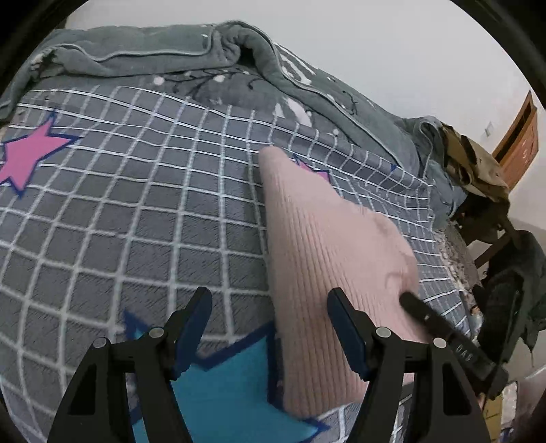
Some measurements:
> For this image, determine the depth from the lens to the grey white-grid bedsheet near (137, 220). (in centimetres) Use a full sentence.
In camera coordinates, the grey white-grid bedsheet near (137, 220) has a depth of 16.2 cm.
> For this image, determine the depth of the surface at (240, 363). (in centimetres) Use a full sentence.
In camera coordinates, the surface at (240, 363) has a depth of 12.6 cm.
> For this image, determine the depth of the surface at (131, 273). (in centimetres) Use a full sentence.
In camera coordinates, the surface at (131, 273) has a depth of 13.2 cm.
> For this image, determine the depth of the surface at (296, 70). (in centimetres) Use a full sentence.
In camera coordinates, the surface at (296, 70) has a depth of 39.6 cm.
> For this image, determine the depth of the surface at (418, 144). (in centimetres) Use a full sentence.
In camera coordinates, the surface at (418, 144) has a depth of 50.4 cm.
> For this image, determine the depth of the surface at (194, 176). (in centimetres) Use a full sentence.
In camera coordinates, the surface at (194, 176) has a depth of 22.9 cm.
